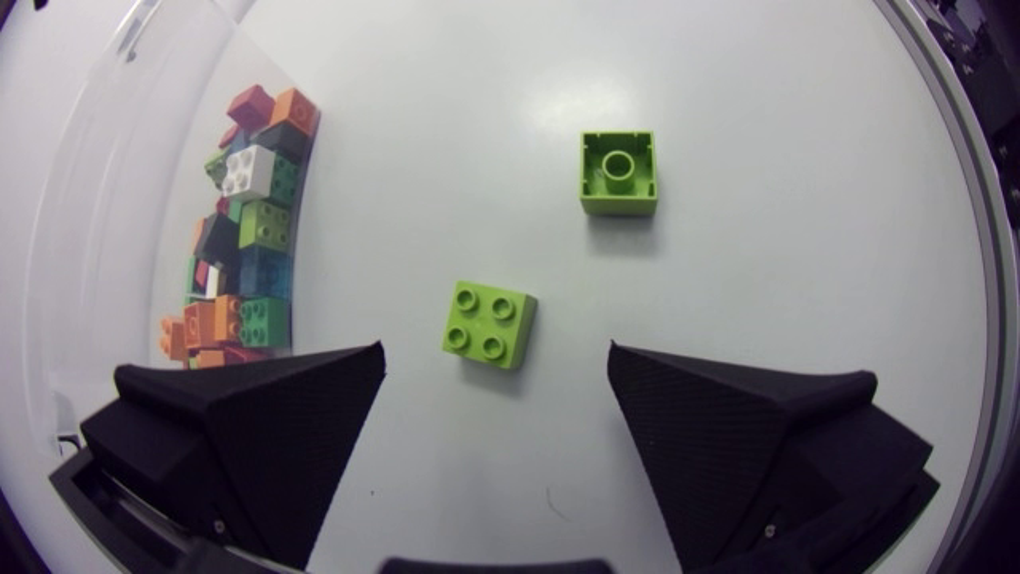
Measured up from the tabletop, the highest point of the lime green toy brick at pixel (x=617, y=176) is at 2.4 cm.
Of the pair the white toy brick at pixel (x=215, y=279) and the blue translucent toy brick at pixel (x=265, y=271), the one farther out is the blue translucent toy brick.
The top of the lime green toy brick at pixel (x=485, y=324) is 2.2 cm above the tabletop.
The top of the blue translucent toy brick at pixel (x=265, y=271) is 4.4 cm above the tabletop.
